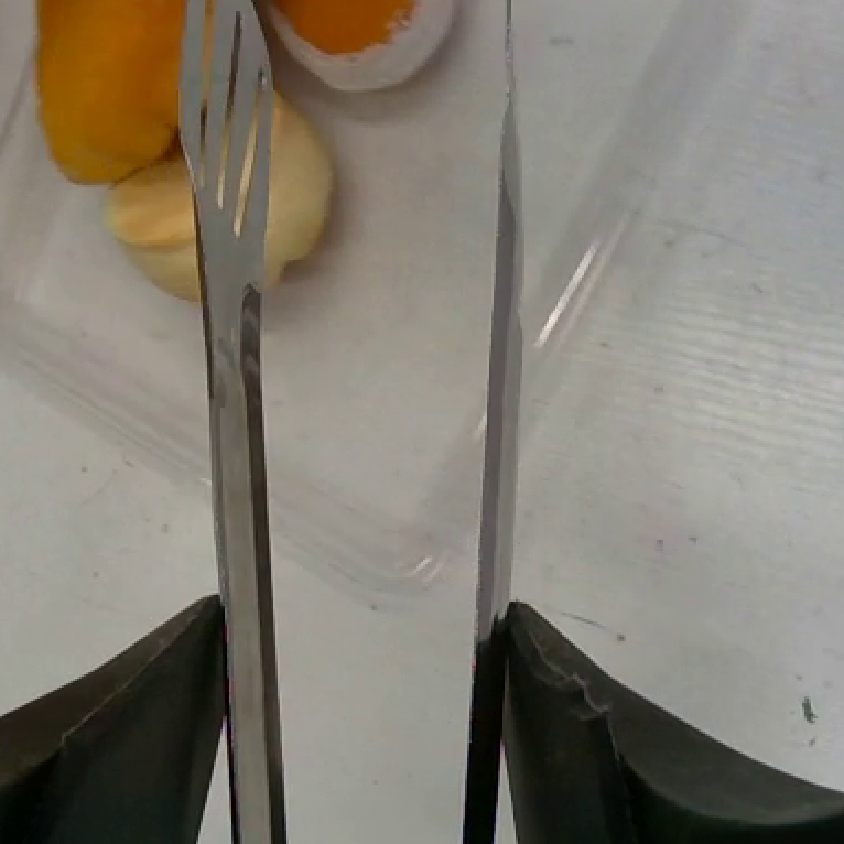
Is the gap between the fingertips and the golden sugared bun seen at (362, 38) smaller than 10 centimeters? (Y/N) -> N
